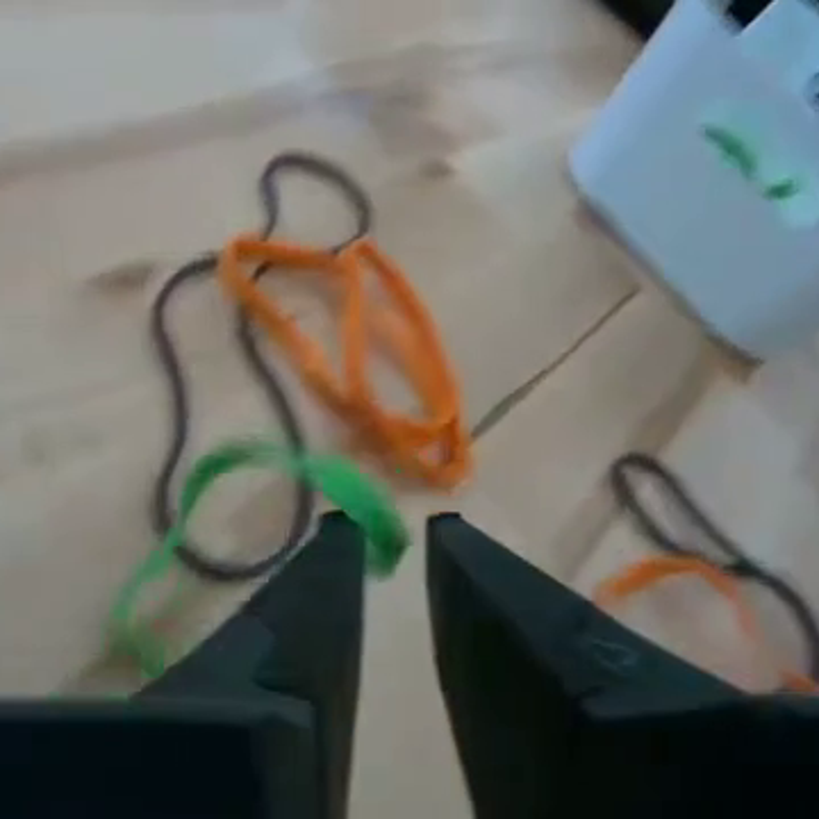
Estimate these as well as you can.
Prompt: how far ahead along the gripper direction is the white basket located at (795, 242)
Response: 7.1 inches.

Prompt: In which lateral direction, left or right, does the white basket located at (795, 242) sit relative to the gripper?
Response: Hmm, right.

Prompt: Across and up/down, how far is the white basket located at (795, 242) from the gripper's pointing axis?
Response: It's 6.4 inches right and 0.9 inches up in the gripper's frame.

